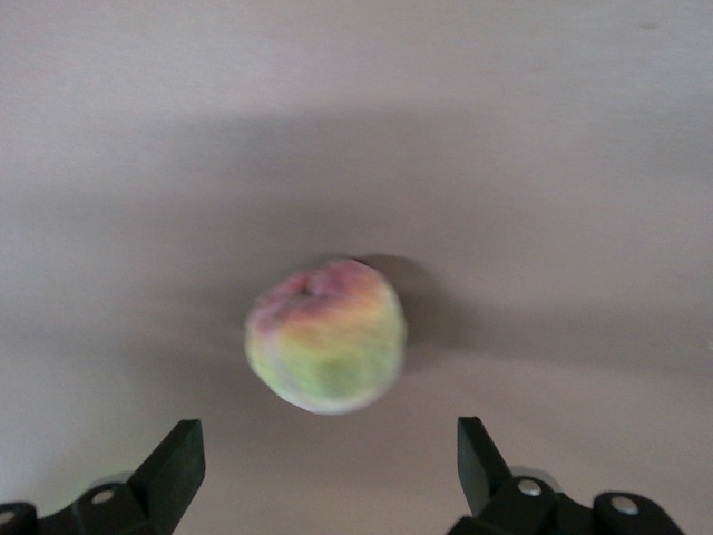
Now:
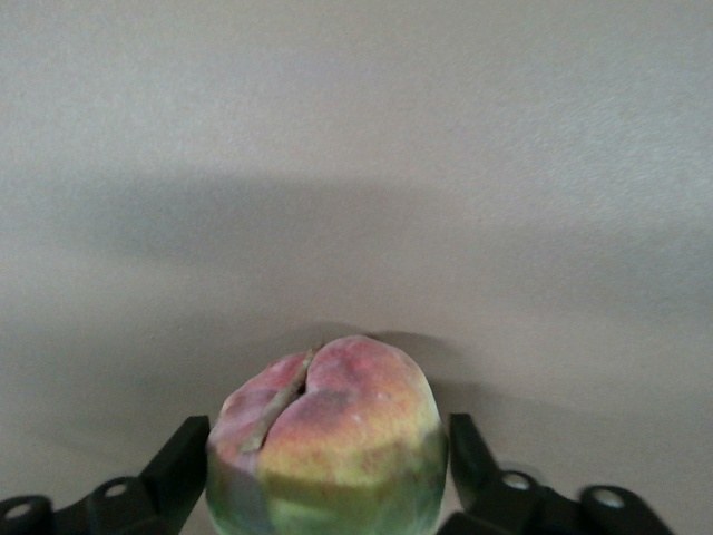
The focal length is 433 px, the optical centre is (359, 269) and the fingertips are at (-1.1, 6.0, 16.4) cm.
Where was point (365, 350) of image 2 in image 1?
[349, 270]
